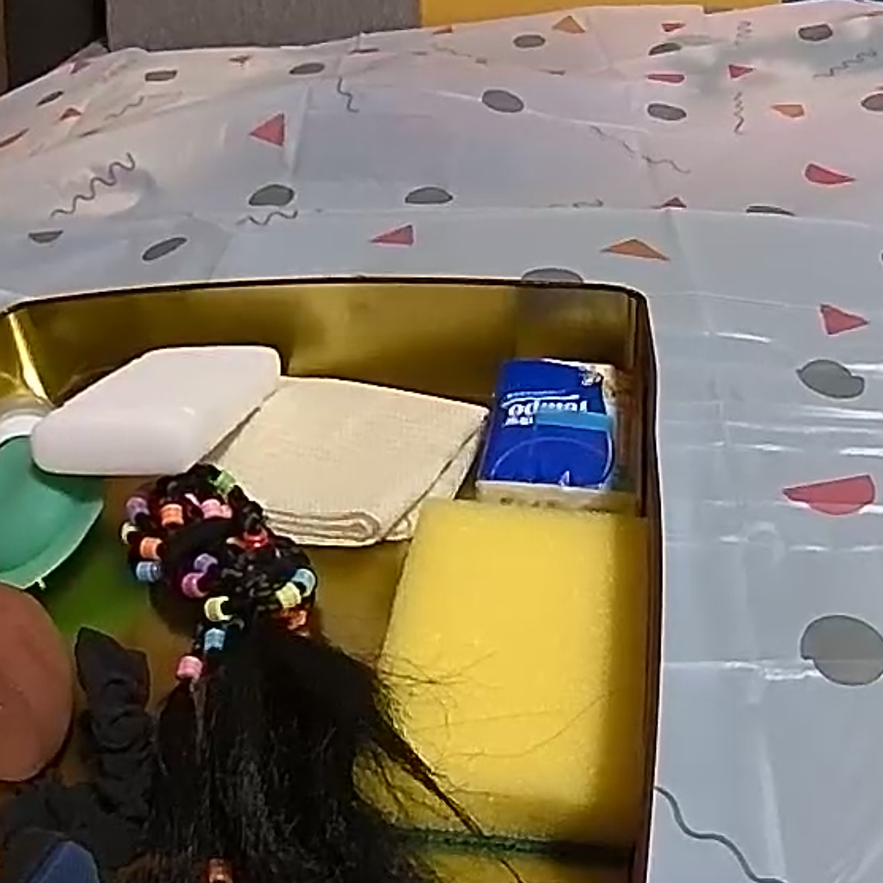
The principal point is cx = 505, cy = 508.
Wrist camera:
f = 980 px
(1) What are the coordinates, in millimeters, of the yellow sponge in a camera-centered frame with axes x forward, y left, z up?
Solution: [251, -4, -26]
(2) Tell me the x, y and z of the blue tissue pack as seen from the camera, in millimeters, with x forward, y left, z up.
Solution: [328, -18, 41]
